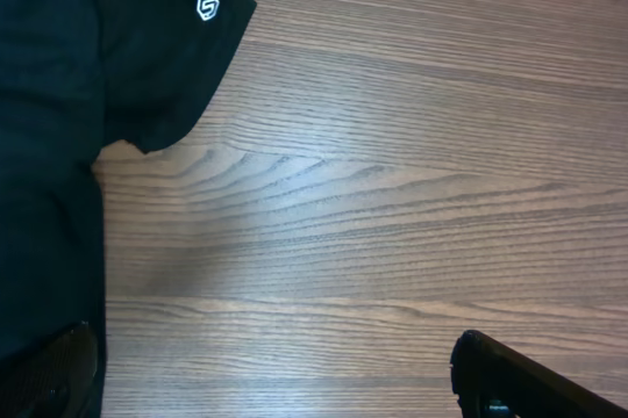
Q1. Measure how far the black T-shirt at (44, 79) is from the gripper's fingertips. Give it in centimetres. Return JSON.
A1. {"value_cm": 25.7}

